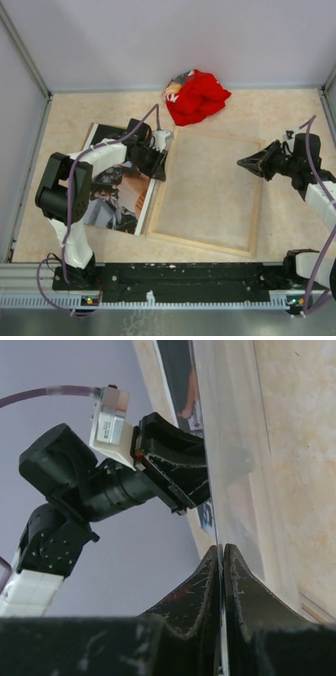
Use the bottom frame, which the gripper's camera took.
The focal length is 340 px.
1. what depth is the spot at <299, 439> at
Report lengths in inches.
12.7 in
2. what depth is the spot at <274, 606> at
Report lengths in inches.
3.1 in
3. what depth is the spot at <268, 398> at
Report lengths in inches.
14.0 in
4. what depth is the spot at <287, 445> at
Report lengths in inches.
13.7 in
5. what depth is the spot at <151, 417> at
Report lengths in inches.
15.5 in
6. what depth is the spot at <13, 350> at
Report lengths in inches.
32.7 in
